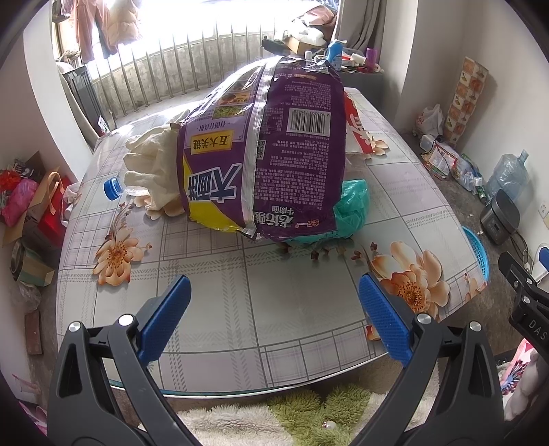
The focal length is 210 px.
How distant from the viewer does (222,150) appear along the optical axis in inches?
7.00

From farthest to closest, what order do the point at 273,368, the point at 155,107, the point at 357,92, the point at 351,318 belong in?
the point at 155,107 → the point at 357,92 → the point at 351,318 → the point at 273,368

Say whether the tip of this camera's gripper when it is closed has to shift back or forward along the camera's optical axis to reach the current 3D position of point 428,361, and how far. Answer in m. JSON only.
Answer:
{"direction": "back", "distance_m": 0.091}

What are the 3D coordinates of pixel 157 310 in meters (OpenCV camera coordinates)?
(-0.049, 0.038, 0.071)

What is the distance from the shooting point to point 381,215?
24.0 cm

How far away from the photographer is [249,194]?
17.2cm

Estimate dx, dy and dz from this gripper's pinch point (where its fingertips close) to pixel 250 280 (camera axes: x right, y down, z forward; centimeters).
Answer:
(-2.5, 2.5, 6.5)

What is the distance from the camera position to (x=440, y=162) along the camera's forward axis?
1005 mm

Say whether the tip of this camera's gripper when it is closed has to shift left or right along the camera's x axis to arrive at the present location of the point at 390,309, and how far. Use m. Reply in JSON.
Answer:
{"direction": "right", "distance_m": 0.047}

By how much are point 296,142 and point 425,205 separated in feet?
0.717

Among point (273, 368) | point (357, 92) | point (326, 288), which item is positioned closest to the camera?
point (273, 368)

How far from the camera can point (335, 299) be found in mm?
181

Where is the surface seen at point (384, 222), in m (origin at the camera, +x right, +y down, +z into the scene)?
(0.131, 0.005, 0.234)

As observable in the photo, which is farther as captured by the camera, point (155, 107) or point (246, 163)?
point (155, 107)

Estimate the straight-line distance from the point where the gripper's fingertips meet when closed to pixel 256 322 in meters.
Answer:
0.071

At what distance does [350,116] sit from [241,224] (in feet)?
0.746

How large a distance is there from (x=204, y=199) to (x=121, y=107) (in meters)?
2.546

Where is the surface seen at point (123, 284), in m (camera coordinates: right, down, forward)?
(-0.176, 0.076, 0.188)

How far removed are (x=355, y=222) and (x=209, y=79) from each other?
240.1cm

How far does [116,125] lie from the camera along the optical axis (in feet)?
5.225

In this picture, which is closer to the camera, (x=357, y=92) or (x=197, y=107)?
(x=197, y=107)

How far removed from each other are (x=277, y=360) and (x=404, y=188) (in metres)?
0.276

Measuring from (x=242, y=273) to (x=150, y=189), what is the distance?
0.133m

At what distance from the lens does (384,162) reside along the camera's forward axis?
304 millimetres

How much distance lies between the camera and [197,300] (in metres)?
0.183

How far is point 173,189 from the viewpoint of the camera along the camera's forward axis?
216 mm
